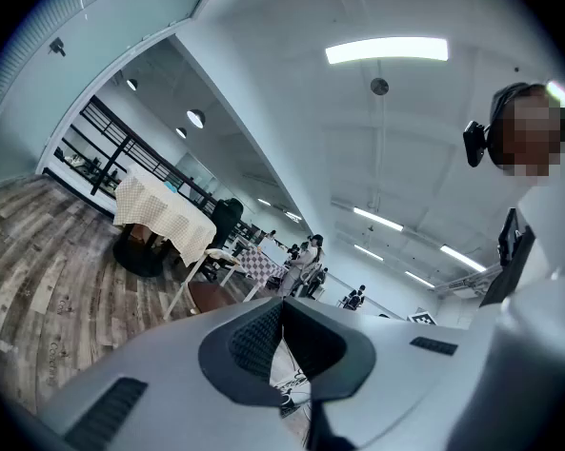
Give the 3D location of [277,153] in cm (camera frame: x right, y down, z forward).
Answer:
(-8.9, -138.8, 260.7)

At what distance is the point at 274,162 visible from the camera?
2652mm

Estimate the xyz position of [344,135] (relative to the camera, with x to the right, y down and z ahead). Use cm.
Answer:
(133.5, -193.8, 267.8)

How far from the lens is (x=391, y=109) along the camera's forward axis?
1666 millimetres

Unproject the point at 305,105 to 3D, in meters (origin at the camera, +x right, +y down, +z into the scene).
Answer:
(0.473, -2.464, 2.426)

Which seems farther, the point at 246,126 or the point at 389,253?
the point at 389,253

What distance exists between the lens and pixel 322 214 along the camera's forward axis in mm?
4754

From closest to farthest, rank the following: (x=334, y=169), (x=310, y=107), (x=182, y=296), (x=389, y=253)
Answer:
(x=182, y=296) < (x=310, y=107) < (x=334, y=169) < (x=389, y=253)

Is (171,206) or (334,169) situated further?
(334,169)

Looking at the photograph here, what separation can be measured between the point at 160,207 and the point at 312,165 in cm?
336.3

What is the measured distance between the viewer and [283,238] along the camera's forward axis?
17.851 ft

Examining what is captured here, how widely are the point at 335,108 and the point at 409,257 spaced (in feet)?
16.99

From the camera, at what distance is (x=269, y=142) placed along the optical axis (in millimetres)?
2378

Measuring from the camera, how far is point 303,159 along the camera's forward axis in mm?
3109

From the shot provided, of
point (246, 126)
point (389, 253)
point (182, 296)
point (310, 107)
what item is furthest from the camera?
point (389, 253)

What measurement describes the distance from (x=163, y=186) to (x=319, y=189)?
372.3 cm

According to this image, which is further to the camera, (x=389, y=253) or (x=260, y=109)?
(x=389, y=253)

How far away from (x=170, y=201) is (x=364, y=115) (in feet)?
10.46

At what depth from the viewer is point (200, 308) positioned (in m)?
0.70

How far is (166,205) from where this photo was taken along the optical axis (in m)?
0.80

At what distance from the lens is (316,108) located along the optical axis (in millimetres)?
2505

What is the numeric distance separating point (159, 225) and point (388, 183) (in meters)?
4.03

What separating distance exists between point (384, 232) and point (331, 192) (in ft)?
7.28
